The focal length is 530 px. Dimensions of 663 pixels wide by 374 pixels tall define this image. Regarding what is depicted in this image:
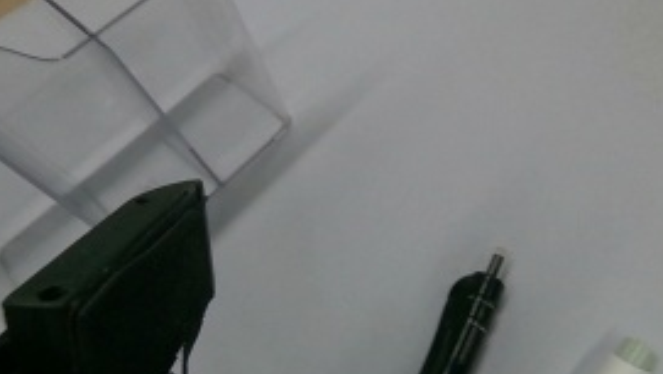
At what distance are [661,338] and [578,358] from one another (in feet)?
0.085

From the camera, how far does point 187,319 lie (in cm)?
8.6

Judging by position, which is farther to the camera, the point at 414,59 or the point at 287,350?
the point at 414,59

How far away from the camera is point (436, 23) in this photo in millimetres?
248

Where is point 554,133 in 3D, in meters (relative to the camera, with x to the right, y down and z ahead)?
(0.088, -0.021, 0.200)

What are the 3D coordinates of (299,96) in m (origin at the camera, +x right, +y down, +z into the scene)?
(-0.014, -0.042, 0.246)

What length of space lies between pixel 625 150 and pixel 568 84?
0.038 meters

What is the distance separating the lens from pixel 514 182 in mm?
194

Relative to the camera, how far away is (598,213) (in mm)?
179

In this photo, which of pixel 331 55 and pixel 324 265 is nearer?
pixel 324 265

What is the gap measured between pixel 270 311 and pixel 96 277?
131 millimetres

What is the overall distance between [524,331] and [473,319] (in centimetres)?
1.8

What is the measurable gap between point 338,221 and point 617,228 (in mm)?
101

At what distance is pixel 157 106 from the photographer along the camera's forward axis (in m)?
0.189

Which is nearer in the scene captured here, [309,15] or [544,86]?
[544,86]

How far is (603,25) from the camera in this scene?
0.728 feet

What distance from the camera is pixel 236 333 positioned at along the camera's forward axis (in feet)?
0.634

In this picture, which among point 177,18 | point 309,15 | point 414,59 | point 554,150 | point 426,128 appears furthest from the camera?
point 309,15

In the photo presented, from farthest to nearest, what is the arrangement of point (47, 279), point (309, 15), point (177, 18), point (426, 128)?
point (309, 15) → point (426, 128) → point (177, 18) → point (47, 279)

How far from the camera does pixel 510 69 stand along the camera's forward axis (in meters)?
0.222

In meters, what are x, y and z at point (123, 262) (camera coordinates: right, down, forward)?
(-0.026, 0.010, 0.072)

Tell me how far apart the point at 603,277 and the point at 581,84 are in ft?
0.278

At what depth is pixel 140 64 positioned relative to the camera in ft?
0.572
